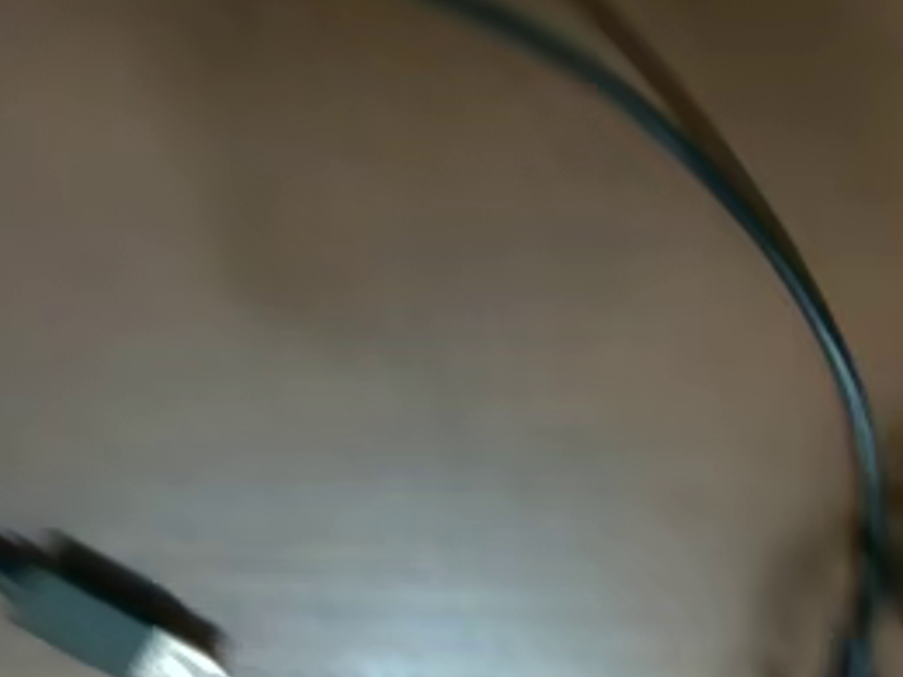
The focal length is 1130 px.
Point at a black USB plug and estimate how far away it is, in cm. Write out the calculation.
Position in the image: (92, 605)
Opposite edges: (101, 671), (146, 581)
Span in pixels = √((146 - 101)² + (671 - 581)²) = 101 px
Actual span ≈ 1.9 cm
Distance = focal length · actual span / span in pixels = 1130 · 1.9 / 101 = 21.3 cm
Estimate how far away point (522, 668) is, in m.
0.24
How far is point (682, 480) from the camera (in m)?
0.24
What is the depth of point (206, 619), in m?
0.22
